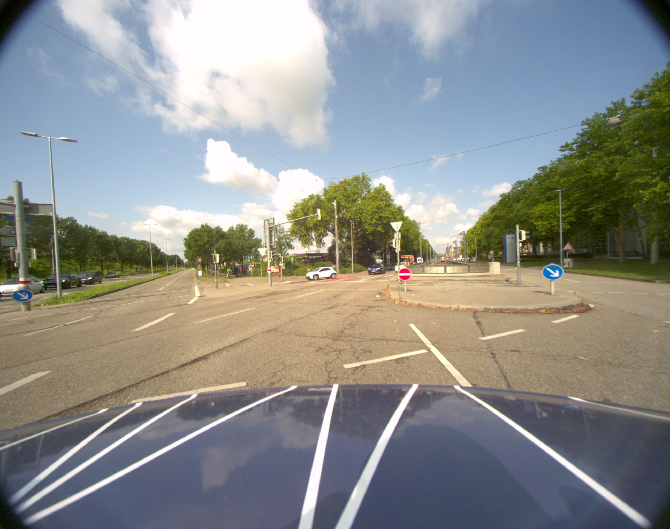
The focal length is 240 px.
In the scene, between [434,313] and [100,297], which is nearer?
[434,313]

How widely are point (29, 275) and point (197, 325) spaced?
2358 inches

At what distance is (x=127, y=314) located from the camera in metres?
10.3

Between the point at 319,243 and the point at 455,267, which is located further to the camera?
the point at 319,243

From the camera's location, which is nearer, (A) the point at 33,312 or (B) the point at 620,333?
(B) the point at 620,333

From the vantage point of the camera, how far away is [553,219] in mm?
27560

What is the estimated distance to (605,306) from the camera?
8.20 m

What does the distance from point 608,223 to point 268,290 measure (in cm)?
3956

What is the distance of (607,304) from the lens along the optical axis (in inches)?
367

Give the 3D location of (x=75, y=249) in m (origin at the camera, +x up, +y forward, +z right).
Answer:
(3.64, 47.47, -52.73)

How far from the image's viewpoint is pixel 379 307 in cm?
980

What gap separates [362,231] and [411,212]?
4341 cm

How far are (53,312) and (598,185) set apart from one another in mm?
45053

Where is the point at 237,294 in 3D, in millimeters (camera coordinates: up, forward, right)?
(-1915, 16222, -6793)

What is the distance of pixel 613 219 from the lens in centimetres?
2565

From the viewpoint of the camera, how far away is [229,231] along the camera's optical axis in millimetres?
42568

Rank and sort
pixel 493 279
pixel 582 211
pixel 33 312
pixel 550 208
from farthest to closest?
pixel 550 208 > pixel 582 211 > pixel 493 279 > pixel 33 312

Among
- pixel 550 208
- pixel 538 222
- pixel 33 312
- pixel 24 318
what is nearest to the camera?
pixel 24 318

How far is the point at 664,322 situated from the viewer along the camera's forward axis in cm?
689

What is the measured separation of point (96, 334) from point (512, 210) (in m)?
61.0

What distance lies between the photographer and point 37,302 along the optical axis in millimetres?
15726

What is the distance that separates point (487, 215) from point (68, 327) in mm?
94590

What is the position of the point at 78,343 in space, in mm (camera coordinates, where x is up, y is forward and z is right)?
(-2039, 6254, -6850)
